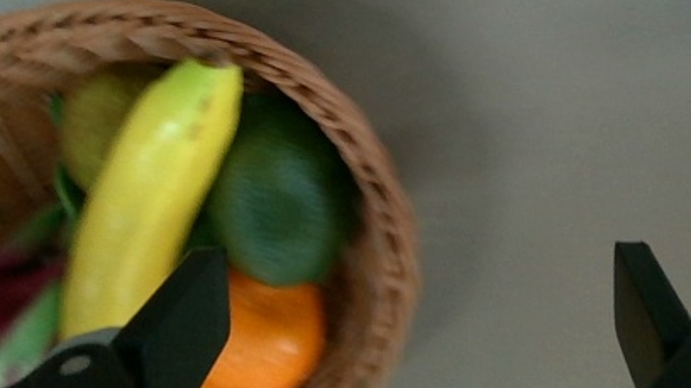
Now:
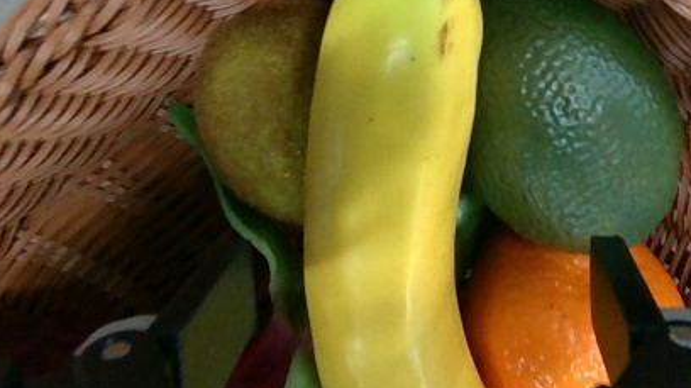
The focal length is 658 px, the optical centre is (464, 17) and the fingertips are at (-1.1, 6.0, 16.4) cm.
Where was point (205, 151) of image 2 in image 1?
[58, 138]
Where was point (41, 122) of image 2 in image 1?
out of view
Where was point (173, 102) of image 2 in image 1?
[57, 96]
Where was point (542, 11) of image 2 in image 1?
[278, 131]
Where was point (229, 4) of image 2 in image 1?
[110, 55]
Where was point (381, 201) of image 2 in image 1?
[131, 205]
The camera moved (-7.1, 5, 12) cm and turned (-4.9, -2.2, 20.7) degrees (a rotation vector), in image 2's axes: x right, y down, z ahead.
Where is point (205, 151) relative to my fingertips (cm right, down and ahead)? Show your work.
In image 1: (58, 138)
Lens distortion: too large to triangulate
Estimated depth ≈ 18.8 cm
Right of the camera = (x − centre x) × depth / focal length = (205 − 464) × 18.8 / 658 = -7.4 cm
Down from the camera = (y − centre y) × depth / focal length = (151 − 17) × 18.8 / 658 = 3.8 cm
Offset = (right, down, depth) − fingertips = (-7.4, 3.8, 18.8) − (-1.1, 6.0, 16.4) = (-6.3, -2.2, 2.4) cm
Between the fingers? no
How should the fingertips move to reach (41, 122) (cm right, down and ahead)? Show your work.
In image 1: out of view, so can't triangulate
Estimated depth ≈ 17.9 cm
Right of the camera ≈ -11.7 cm
Down from the camera ≈ 2.9 cm
Offset = (right, down, depth) − fingertips = (-11.7, 2.9, 17.9) − (-1.1, 6.0, 16.4) = (-10.6, -3.1, 1.5) cm
Between the fingers? no
